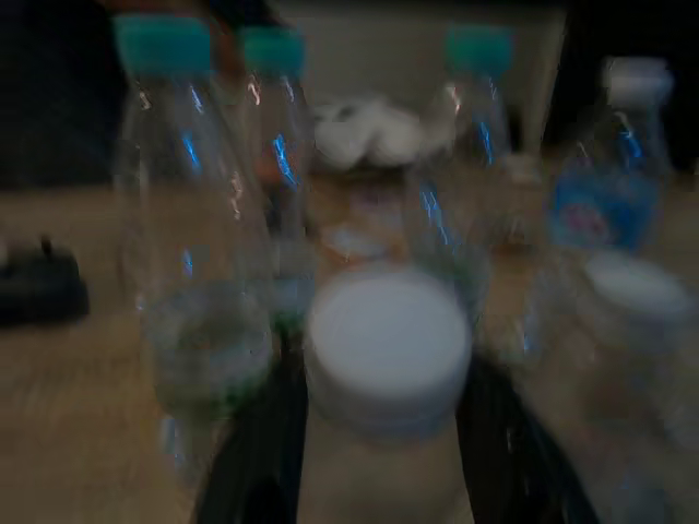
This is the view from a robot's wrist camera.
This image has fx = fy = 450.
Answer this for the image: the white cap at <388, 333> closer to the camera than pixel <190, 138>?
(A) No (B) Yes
B
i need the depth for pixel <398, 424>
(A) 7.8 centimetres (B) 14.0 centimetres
A
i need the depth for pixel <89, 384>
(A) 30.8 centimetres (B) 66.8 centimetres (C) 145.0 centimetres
A
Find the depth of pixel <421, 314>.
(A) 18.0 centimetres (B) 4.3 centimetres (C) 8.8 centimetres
C
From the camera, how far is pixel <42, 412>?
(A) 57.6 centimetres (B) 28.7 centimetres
B
